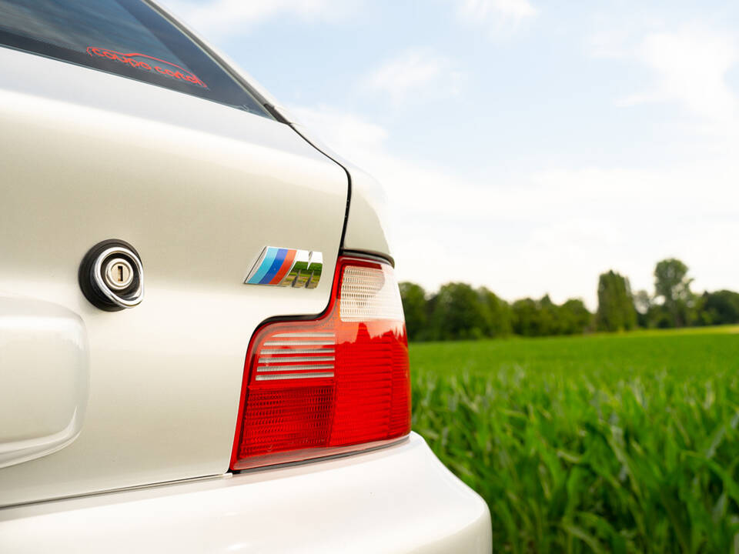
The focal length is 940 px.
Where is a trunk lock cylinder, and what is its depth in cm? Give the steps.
Location: (112, 275)
Endpoints: (104, 240), (119, 309)
Apparent size = sqrt((119 - 104)**2 + (309 - 240)**2) = 71 px
Real size ~ 5.2 cm
Distance from the camera = focal length * real size / apparent size = 940 * 5.2 / 71 = 68.8 cm
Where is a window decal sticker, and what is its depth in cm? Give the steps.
Location: (148, 65)
Endpoints: (88, 48), (207, 86)
Apparent size = sqrt((207 - 88)**2 + (86 - 48)**2) = 125 px
Real size ~ 11.5 cm
Distance from the camera = focal length * real size / apparent size = 940 * 11.5 / 125 = 86.5 cm
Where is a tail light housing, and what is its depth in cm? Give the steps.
Location: (328, 375)
Endpoints: (245, 468), (397, 285)
Apparent size = sqrt((397 - 245)**2 + (468 - 285)**2) = 238 px
Real size ~ 20.5 cm
Distance from the camera = focal length * real size / apparent size = 940 * 20.5 / 238 = 81.0 cm
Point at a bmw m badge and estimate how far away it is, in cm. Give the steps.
Location: (286, 268)
Endpoints: (249, 272), (322, 267)
Apparent size = sqrt((322 - 249)**2 + (272 - 267)**2) = 73 px
Real size ~ 6.1 cm
Distance from the camera = focal length * real size / apparent size = 940 * 6.1 / 73 = 78.5 cm
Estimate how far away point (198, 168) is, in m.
0.73
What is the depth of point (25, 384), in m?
0.64
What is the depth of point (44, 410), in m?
0.65
